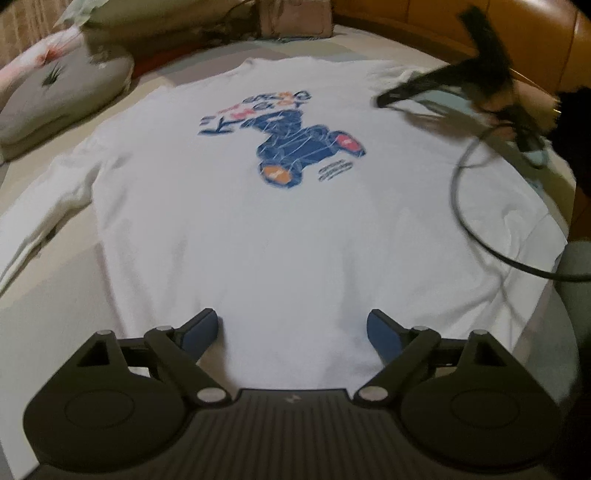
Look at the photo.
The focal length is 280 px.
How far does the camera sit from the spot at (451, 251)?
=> That's 176 millimetres.
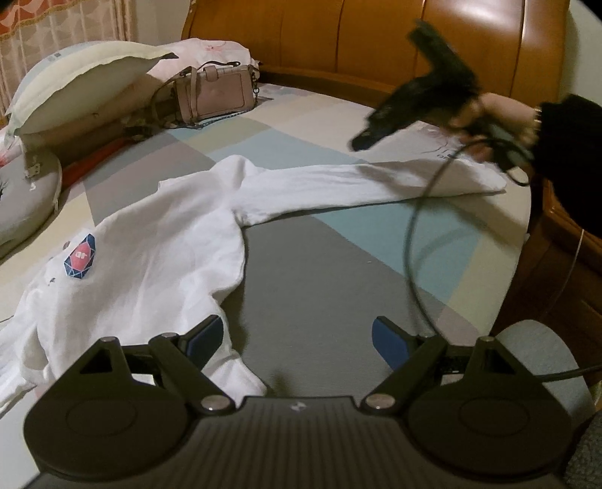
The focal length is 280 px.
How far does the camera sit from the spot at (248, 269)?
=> That's 298 millimetres.
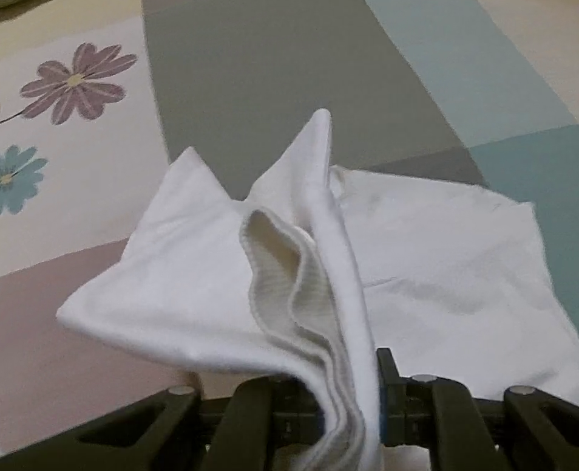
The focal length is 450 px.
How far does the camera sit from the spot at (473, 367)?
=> That's 263 millimetres.
